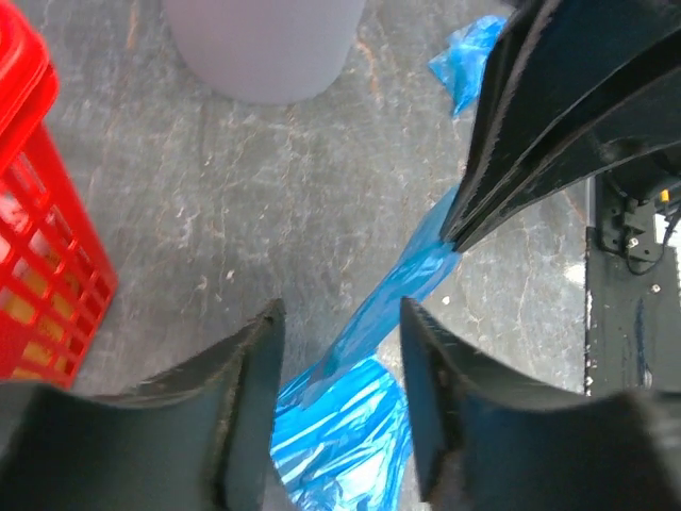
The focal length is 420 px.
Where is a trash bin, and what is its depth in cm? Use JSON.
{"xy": [278, 52], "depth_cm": 37.9}
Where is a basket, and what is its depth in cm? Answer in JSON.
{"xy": [57, 276], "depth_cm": 23.3}
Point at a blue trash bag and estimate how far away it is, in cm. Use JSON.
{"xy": [458, 66], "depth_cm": 49.5}
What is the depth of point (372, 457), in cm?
31.7
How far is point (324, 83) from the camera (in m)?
0.454
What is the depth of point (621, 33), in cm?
8.1
